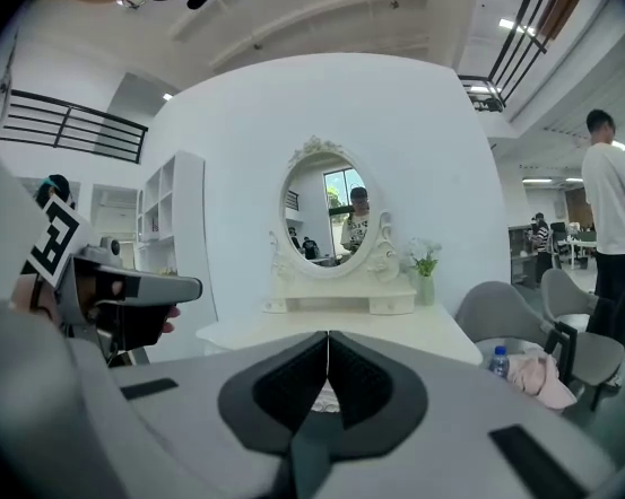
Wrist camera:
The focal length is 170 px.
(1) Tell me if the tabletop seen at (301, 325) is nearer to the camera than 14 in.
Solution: No
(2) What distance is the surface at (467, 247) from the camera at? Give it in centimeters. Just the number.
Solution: 60.4
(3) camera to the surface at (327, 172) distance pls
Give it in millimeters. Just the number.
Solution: 831
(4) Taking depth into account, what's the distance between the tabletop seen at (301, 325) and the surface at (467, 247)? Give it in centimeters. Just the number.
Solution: 81.1
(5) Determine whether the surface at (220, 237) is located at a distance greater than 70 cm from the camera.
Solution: Yes
